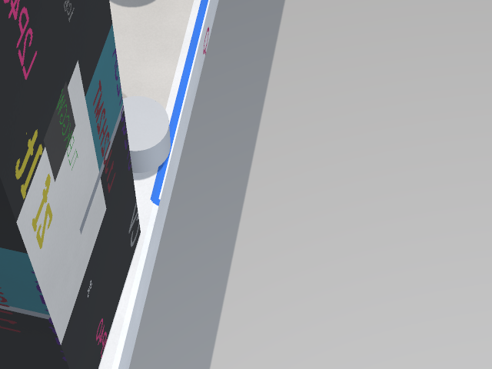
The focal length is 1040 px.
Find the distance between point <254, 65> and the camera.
54.5 inches
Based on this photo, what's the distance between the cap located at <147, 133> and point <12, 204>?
7.0 inches
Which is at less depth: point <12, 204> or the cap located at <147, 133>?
Point <12, 204>
